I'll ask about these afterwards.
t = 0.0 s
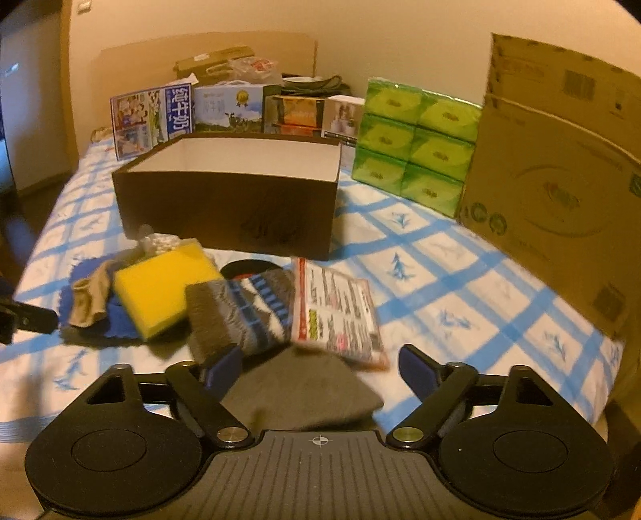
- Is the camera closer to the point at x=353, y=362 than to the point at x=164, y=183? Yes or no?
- yes
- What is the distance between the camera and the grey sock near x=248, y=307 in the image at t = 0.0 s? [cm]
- 28.2 cm
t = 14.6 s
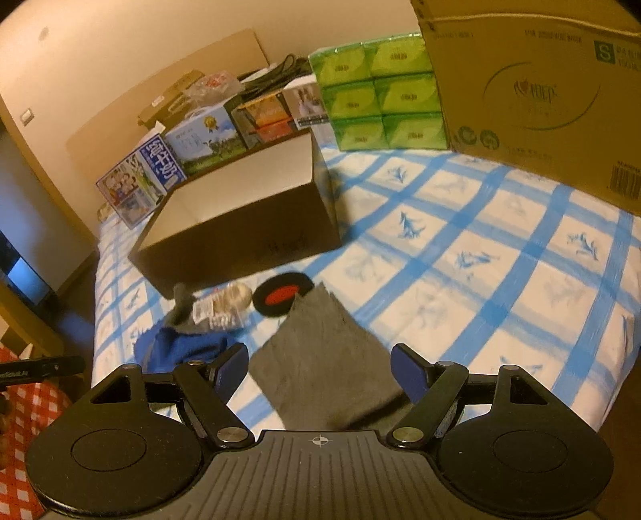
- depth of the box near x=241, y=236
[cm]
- 41.7 cm
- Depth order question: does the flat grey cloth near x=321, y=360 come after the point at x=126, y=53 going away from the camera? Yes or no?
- no
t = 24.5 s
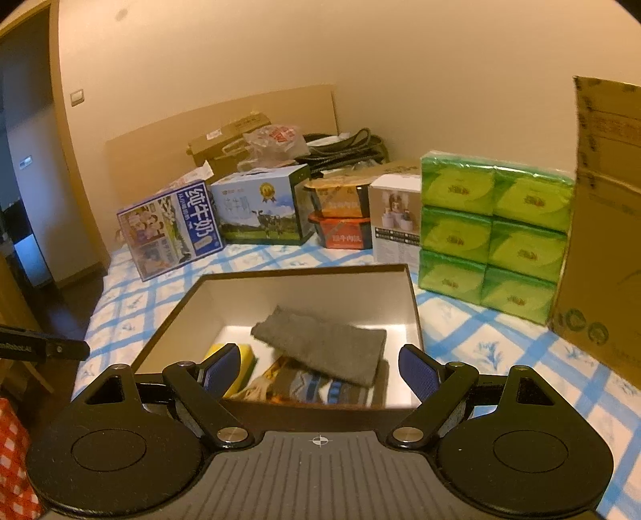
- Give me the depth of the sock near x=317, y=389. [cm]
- 36.7 cm
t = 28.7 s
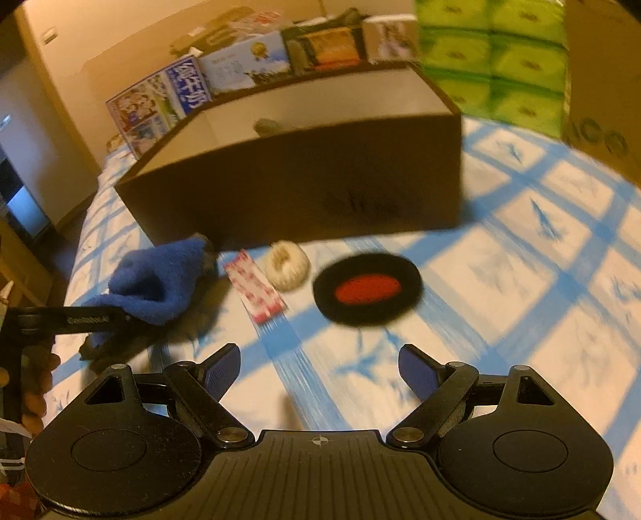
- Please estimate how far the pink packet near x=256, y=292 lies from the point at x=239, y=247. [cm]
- 7.3 cm
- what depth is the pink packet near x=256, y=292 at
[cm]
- 26.5 cm
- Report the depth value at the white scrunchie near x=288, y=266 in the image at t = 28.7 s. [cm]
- 27.3 cm
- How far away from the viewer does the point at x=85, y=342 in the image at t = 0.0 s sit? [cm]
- 25.8 cm
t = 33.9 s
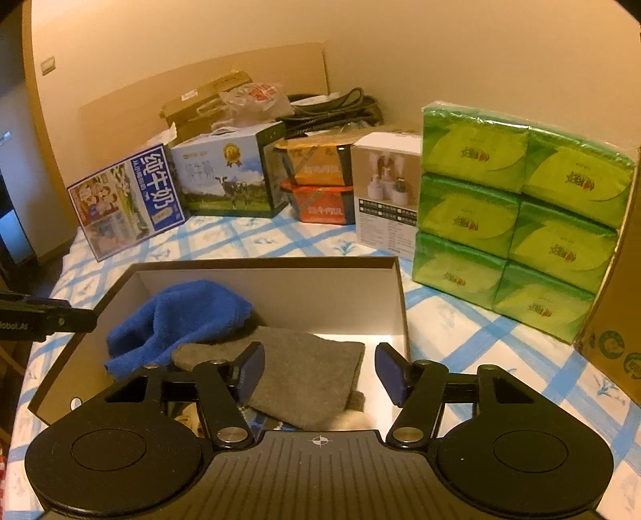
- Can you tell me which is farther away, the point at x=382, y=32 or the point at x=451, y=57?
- the point at x=382, y=32
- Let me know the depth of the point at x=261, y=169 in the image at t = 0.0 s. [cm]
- 58.5 cm
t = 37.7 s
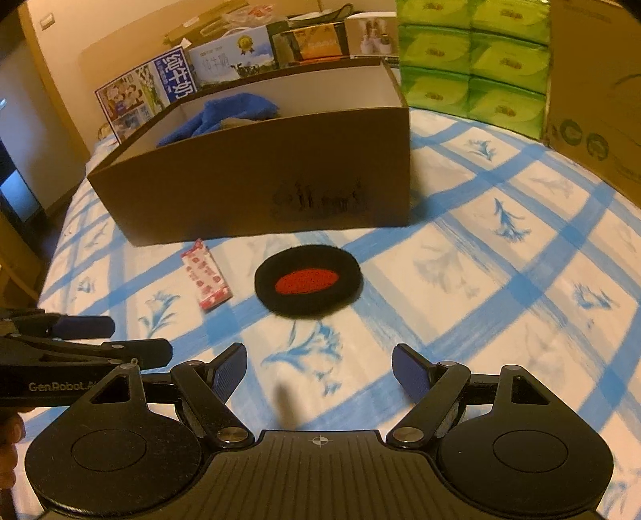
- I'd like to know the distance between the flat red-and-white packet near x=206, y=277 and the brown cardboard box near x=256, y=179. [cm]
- 10.2 cm
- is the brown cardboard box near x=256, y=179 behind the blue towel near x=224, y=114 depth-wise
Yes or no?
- no
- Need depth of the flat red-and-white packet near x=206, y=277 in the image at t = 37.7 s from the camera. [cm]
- 26.8 cm
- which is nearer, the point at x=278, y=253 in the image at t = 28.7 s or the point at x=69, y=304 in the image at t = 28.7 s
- the point at x=278, y=253 in the image at t = 28.7 s
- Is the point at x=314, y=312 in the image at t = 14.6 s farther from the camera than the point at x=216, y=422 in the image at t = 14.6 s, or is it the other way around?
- the point at x=314, y=312 in the image at t = 14.6 s
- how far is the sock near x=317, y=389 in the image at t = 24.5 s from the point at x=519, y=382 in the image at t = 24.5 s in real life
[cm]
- 32.3 cm
